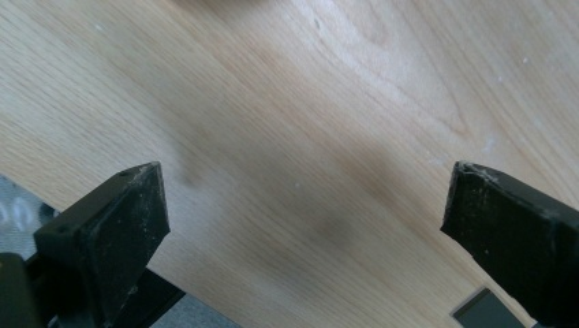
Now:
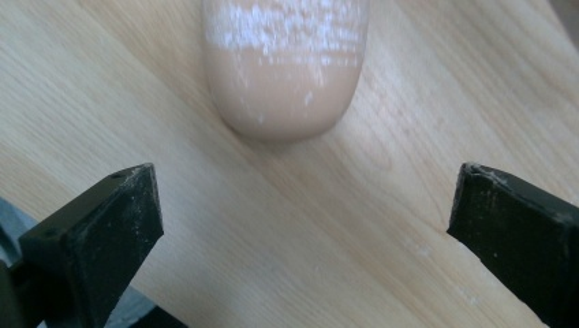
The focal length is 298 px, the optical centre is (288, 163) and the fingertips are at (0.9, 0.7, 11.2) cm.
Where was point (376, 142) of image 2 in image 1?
[363, 3]
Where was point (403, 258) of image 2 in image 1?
[411, 171]
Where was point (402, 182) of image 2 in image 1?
[402, 60]
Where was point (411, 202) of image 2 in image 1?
[417, 90]
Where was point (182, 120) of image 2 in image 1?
out of view
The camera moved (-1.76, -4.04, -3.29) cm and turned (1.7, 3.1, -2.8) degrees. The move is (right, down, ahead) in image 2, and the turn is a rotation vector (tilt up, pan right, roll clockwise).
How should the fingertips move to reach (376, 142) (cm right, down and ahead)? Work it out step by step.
Same point in image 1: (363, 3)
Lens distortion: small
Without the rotation = (363, 3) rotated by (-1.7, -3.1, 2.8) degrees = (352, 19)
Parallax in y = 19 − 142 = -123 px
Pixels from centre = 19 − 163 = -144 px
Depth = (focal length × move down − pixels from centre × move ahead) / parallax = (298 × (-4.04) − (-144) × (-3.29)) / (-123) = (-1203.92 − 473.76) / (-123) = -1677.68 / (-123) = 13.6 cm
Right of the camera = (x − centre x) × depth / focal length = (376 − 288) × 13.6 / 298 = 4.0 cm
Down from the camera = (y − centre y) × depth / focal length = (142 − 163) × 13.6 / 298 = -1.0 cm
Offset = (right, down, depth) − fingertips = (4.0, -1.0, 13.6) − (0.9, 0.7, 11.2) = (3.1, -1.7, 2.4) cm
Between the fingers? no
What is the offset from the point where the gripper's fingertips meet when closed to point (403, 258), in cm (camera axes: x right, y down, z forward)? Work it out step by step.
Same point in image 1: (411, 171)
Lens distortion: small
Without the rotation = (411, 171) rotated by (-1.7, -3.1, 2.8) degrees = (392, 185)
Parallax in y = 185 − 258 = -73 px
Pixels from centre = 185 − 163 = 22 px
Depth = (focal length × move down − pixels from centre × move ahead) / parallax = (298 × (-4.04) − 22 × (-3.29)) / (-73) = (-1203.92 − (-72.38)) / (-73) = -1131.54 / (-73) = 15.5 cm
Right of the camera = (x − centre x) × depth / focal length = (403 − 288) × 15.5 / 298 = 6.0 cm
Down from the camera = (y − centre y) × depth / focal length = (258 − 163) × 15.5 / 298 = 4.9 cm
Offset = (right, down, depth) − fingertips = (6.0, 4.9, 15.5) − (0.9, 0.7, 11.2) = (5.1, 4.2, 4.3) cm
Between the fingers? no
